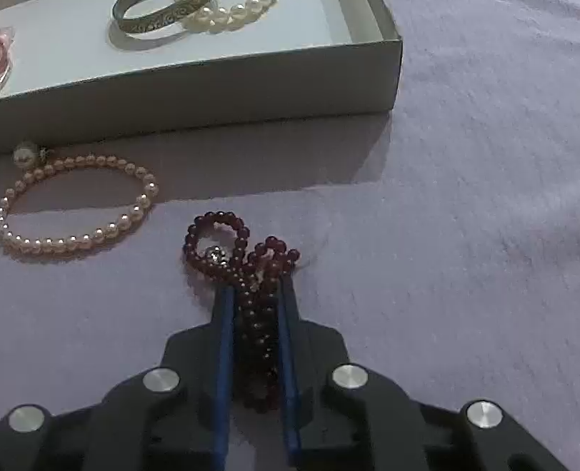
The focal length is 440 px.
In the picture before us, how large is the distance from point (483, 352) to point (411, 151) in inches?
3.10

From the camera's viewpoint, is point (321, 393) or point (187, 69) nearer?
point (321, 393)

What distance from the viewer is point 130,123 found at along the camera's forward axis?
0.163 meters

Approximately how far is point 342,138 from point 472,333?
8.7cm

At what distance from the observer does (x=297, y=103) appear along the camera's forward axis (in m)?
0.162

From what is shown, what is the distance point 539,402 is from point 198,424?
0.099 m

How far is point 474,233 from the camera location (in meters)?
0.140

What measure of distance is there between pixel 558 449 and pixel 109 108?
0.194 meters

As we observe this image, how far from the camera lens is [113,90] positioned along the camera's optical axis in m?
0.147

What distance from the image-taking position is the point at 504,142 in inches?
6.28

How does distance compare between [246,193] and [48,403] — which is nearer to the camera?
[48,403]

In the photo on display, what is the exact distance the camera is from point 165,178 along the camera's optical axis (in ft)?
0.524

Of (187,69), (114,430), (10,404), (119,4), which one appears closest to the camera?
(114,430)

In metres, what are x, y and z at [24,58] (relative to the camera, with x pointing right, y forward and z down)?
(-0.163, 0.219, -0.107)

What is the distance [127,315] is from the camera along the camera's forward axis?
0.132 metres

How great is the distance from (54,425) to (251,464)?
61 mm

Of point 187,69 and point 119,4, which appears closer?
point 187,69

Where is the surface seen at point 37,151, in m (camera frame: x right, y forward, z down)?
(-0.108, 0.163, -0.034)

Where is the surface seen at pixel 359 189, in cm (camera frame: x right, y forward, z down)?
(2.4, 15.2, -1.6)

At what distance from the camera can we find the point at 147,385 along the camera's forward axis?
0.071 meters

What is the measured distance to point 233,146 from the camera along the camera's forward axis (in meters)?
0.166

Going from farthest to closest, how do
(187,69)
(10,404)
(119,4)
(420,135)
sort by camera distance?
(119,4)
(420,135)
(187,69)
(10,404)

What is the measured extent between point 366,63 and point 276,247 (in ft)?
0.240
